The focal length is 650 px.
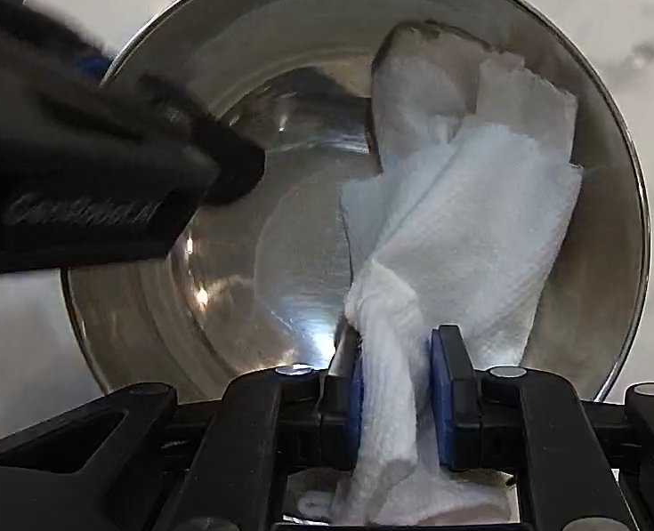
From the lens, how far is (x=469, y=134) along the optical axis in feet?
0.475

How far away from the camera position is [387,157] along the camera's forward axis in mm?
156

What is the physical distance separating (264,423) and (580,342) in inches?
3.28

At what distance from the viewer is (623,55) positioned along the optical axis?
27.7 cm

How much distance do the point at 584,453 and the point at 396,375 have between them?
5.1 centimetres

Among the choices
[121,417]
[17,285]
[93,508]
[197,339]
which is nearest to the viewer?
[93,508]

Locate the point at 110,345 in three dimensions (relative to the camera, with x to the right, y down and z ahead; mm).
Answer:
(-46, 17, 135)

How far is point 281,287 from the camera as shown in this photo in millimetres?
166

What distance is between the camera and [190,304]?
157 millimetres

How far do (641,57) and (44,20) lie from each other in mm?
259

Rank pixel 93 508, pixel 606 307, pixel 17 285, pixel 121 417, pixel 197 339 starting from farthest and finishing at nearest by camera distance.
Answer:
pixel 17 285
pixel 197 339
pixel 606 307
pixel 121 417
pixel 93 508

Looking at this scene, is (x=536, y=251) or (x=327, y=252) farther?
(x=327, y=252)

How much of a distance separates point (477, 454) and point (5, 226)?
2.94 inches

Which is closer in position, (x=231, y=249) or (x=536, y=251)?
(x=536, y=251)

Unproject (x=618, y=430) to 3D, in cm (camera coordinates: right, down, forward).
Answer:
(3.9, 2.4, 8.4)

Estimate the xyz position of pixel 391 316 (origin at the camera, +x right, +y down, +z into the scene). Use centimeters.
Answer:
(1.3, 1.0, 13.6)

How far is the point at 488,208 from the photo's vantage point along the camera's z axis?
139 millimetres

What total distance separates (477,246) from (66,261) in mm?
84

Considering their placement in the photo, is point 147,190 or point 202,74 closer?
point 147,190

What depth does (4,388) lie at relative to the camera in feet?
0.641

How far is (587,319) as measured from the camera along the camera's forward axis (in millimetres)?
137

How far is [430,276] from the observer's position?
0.141 meters

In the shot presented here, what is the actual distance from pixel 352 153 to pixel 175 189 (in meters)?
0.067
